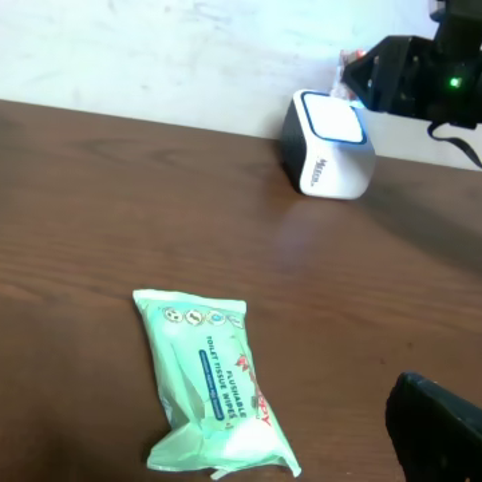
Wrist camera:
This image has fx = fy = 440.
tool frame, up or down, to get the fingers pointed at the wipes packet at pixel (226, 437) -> down
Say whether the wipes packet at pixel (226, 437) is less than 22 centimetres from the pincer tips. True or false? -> true
